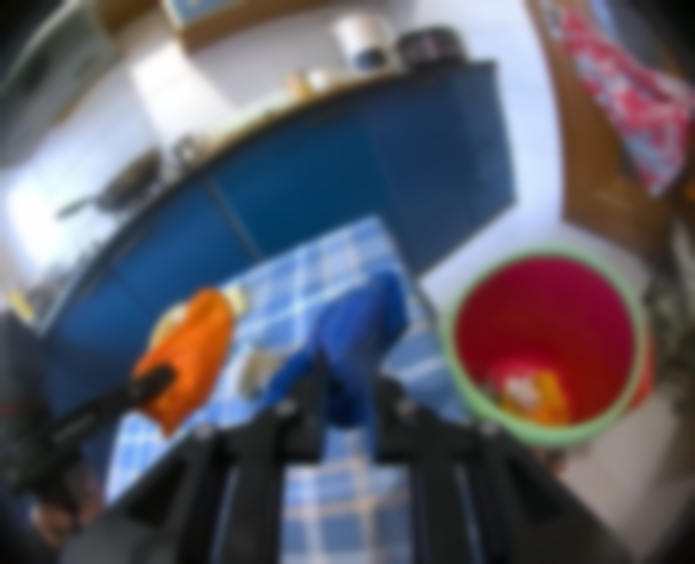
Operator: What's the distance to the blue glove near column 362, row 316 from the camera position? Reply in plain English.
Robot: Around 118 millimeters.
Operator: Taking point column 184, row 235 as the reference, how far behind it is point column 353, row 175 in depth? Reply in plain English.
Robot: 142 millimeters behind.
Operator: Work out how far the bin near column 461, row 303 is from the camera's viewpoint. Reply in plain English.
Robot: About 289 millimeters.
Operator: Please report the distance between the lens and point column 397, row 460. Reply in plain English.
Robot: Looks like 65 millimeters.
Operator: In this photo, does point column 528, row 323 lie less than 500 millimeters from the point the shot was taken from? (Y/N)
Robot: Y
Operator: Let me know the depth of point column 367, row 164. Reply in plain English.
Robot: That's 760 millimeters.
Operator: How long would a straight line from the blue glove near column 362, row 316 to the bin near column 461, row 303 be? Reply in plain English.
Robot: About 212 millimeters apart.
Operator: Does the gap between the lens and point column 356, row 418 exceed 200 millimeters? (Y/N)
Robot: N
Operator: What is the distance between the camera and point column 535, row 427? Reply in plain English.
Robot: 147 millimeters from the camera.
